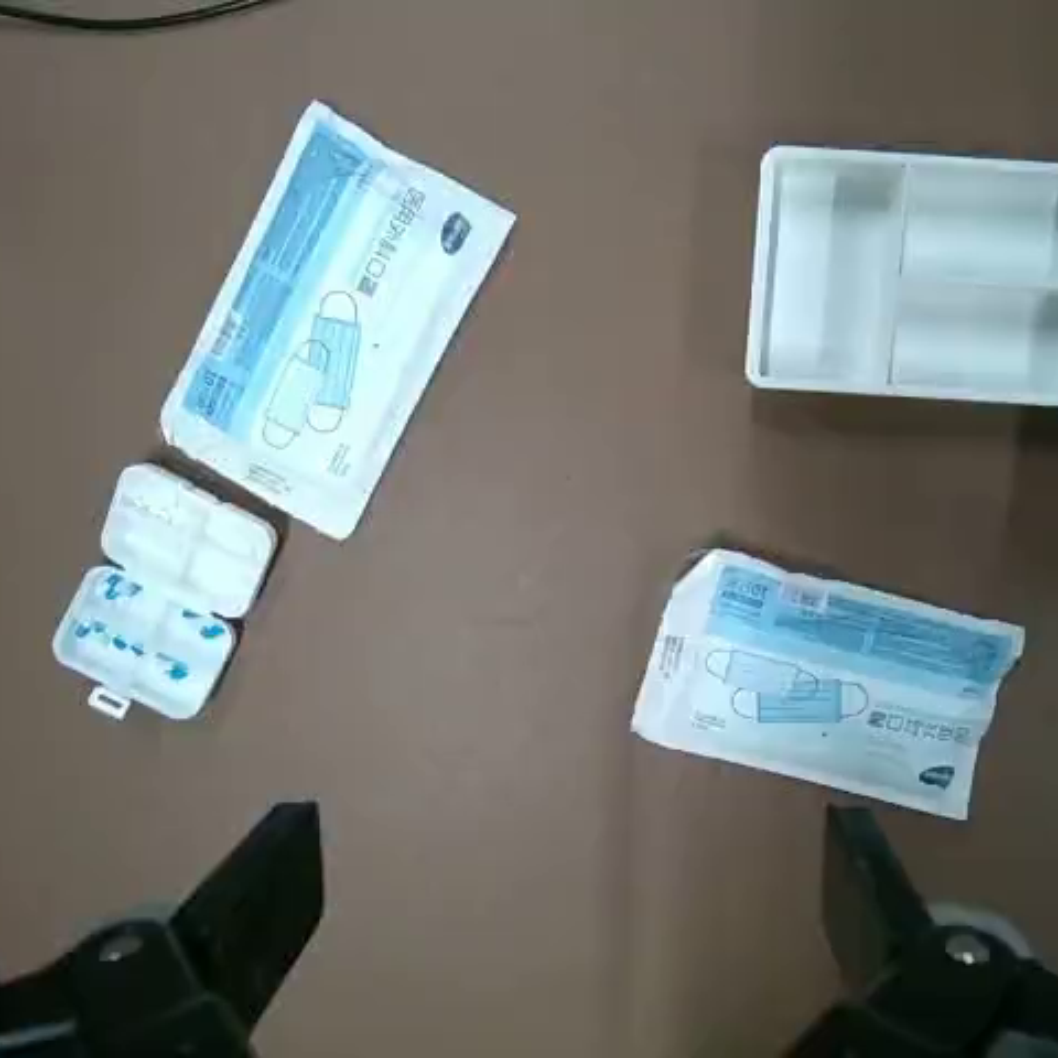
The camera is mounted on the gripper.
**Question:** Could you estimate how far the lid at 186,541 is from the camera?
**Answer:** It's roughly 58.0 centimeters from the lens.

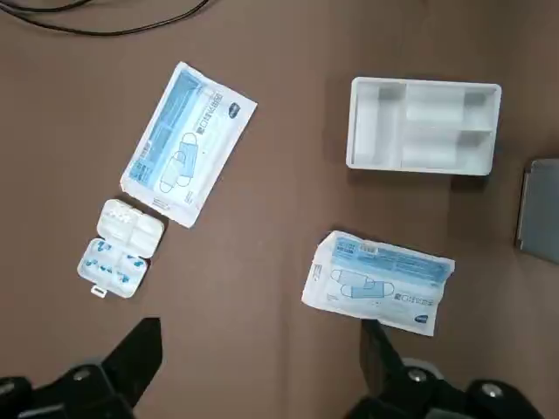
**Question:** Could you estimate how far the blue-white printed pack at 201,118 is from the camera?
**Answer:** It's roughly 57.1 centimeters from the lens.

